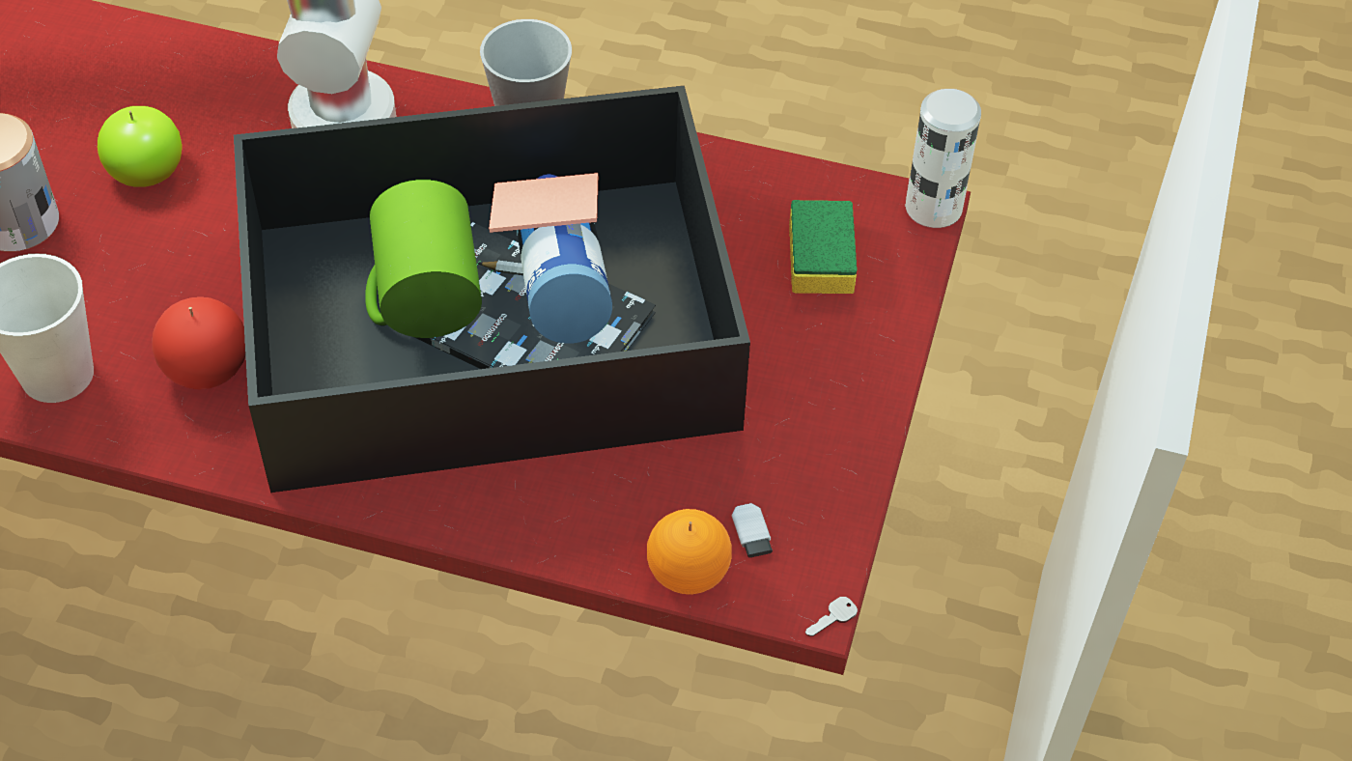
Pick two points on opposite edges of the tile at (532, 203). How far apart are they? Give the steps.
True size: about 9.2 cm
Opposite edges: (491, 208), (597, 197)
Size in the image = sqrt((597 - 491)^2 + (208 - 197)^2) = 107 px
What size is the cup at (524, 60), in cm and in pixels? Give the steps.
True size: about 8.2 cm
Opposite edges: (483, 65), (570, 55)
Size in the image = sqrt((570 - 483)^2 + (65 - 55)^2) = 88 px
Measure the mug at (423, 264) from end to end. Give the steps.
True size: about 13.6 cm
Opposite edges: (423, 180), (423, 337)
Size in the image = 337 - 180 = 157 px
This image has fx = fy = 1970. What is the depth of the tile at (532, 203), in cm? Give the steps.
Depth = focal length * true size / size in the image = 1970 * 9.2 / 107 = 169.4 cm
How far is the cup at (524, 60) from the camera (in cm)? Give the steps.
Depth = focal length * true size / size in the image = 1970 * 8.2 / 88 = 183.6 cm
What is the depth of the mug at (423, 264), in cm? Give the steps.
Depth = focal length * true size / size in the image = 1970 * 13.6 / 157 = 170.6 cm
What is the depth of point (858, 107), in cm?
279.0
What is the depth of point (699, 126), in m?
2.761
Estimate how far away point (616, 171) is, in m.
1.831
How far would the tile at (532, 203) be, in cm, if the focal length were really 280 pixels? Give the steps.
Depth = focal length * true size / size in the image = 280 * 9.2 / 107 = 24.1 cm
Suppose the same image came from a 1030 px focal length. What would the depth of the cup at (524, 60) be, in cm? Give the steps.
Depth = focal length * true size / size in the image = 1030 * 8.2 / 88 = 96.0 cm
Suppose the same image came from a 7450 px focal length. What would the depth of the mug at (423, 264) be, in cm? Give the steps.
Depth = focal length * true size / size in the image = 7450 * 13.6 / 157 = 645.4 cm
